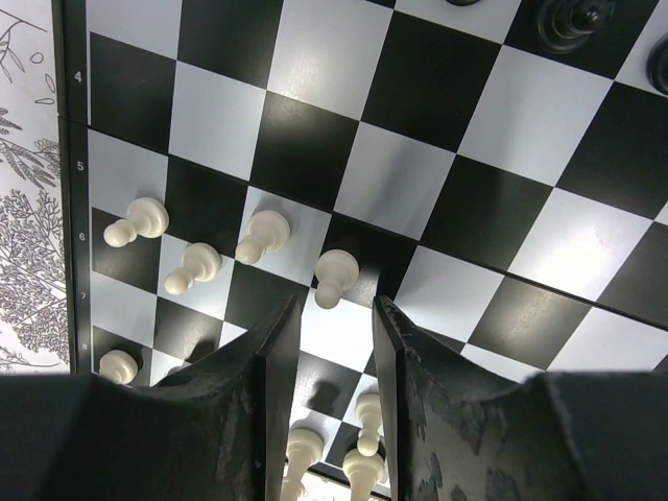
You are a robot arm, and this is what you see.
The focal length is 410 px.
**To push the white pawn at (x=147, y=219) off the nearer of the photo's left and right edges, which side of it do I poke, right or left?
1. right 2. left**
1.

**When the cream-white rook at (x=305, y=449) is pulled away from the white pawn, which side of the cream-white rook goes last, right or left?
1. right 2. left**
2.

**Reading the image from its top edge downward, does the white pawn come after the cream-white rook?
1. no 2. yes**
1.

